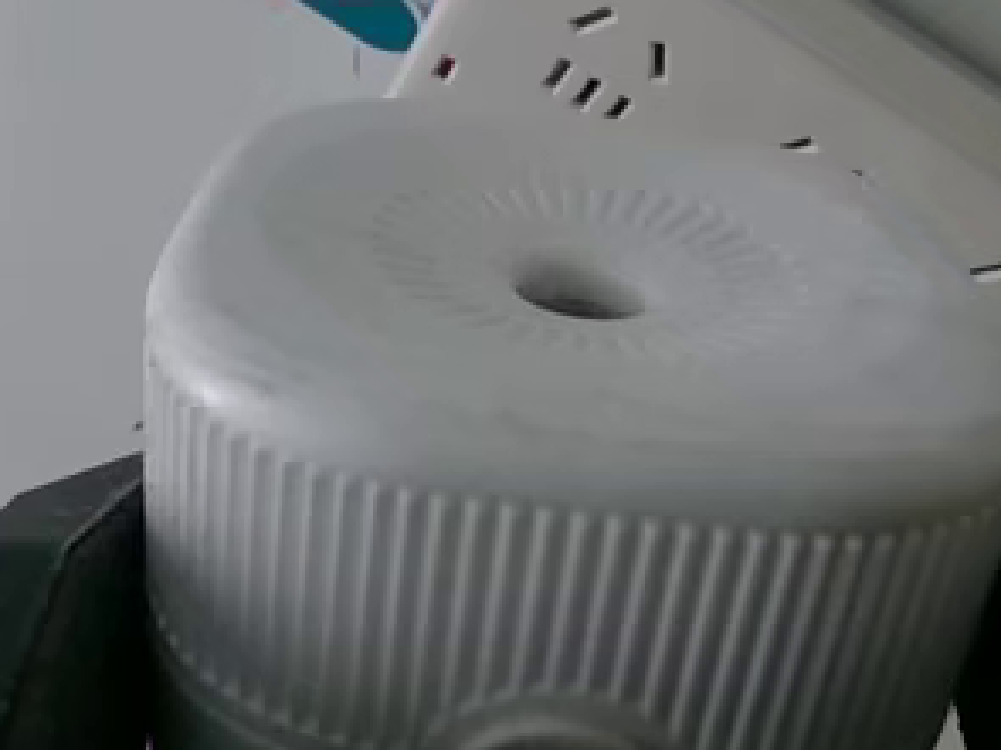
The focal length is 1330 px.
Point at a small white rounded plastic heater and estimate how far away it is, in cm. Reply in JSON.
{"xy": [588, 456], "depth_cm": 6.7}
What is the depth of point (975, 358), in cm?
7.9
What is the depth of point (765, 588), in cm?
6.9
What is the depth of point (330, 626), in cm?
7.1
